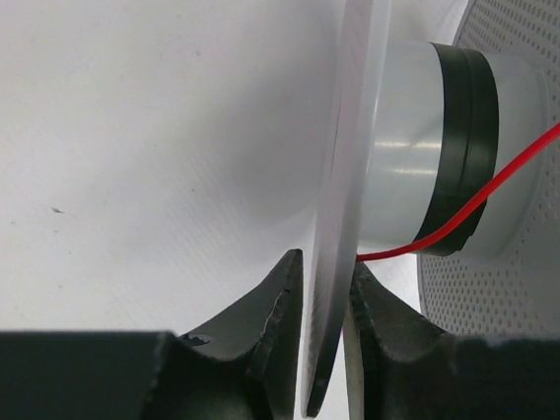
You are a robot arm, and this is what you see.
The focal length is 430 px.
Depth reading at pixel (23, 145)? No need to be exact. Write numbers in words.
eleven inches
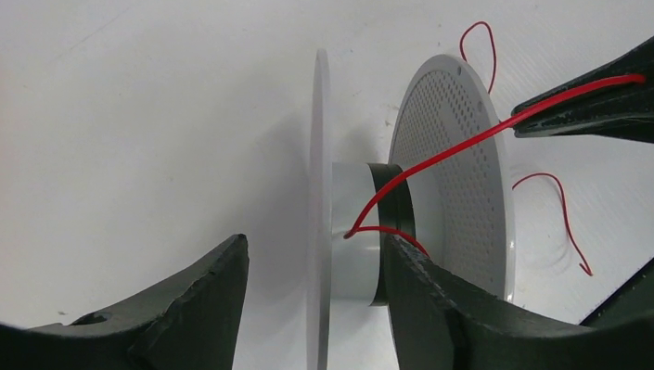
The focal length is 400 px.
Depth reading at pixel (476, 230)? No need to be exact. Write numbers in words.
six inches
